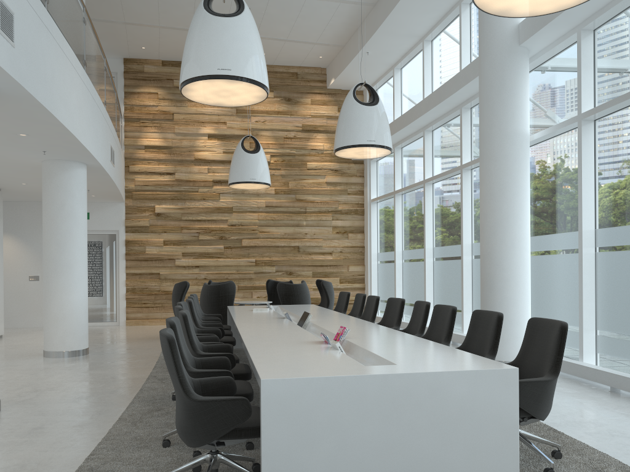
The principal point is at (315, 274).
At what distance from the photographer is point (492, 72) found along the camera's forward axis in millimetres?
7312

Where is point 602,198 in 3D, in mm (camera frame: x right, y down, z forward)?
(3412, -899, 6485)

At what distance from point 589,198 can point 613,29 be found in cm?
192

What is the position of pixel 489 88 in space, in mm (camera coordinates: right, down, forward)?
(2350, -2494, 7350)

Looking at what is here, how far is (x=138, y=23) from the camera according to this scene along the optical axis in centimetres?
1173

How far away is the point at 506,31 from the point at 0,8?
5.90 metres

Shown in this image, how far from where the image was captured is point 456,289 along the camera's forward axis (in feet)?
33.8

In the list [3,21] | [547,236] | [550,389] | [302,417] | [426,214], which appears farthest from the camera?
[426,214]

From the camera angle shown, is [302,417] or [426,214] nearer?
[302,417]

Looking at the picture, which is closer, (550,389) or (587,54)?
(550,389)

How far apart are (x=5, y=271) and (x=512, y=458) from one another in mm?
13351

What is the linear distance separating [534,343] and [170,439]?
2814 mm

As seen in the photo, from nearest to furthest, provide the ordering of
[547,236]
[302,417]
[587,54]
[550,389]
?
1. [302,417]
2. [550,389]
3. [587,54]
4. [547,236]

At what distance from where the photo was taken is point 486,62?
24.2 feet

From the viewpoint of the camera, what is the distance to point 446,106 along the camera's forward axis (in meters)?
9.85

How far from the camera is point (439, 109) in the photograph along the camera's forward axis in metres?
10.0

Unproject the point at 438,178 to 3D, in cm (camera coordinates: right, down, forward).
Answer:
(242, -186, 1067)

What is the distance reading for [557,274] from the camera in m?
7.35

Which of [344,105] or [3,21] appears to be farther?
[344,105]

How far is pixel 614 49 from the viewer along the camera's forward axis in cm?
625

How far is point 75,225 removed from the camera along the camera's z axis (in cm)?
863

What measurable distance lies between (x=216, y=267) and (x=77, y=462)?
10354 mm

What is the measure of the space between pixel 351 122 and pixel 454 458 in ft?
18.8
